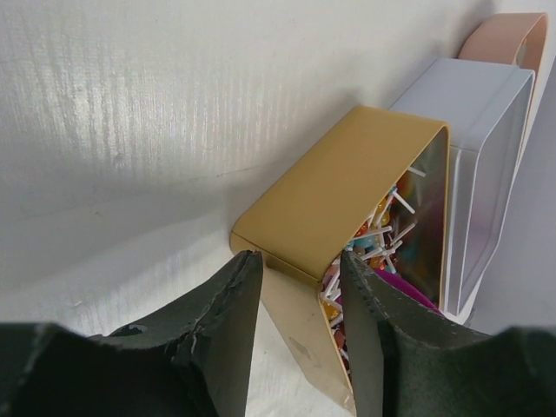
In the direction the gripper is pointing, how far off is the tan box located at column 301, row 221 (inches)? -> Estimated 0.6 inches.
